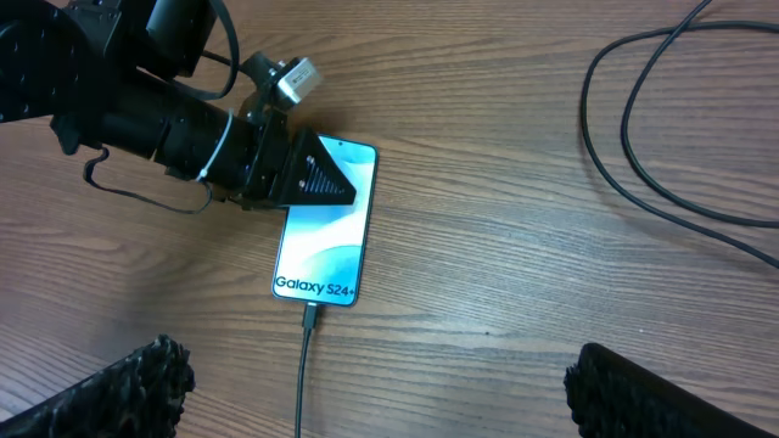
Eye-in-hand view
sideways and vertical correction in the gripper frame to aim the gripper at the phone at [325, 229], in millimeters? Go 58 mm to the left and 92 mm down.
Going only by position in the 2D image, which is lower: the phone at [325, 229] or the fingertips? The fingertips are lower in the 2D image.
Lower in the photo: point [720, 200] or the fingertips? In the photo, the fingertips appear lower than point [720, 200].
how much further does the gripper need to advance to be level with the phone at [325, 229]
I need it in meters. 0.26 m from the fingertips.
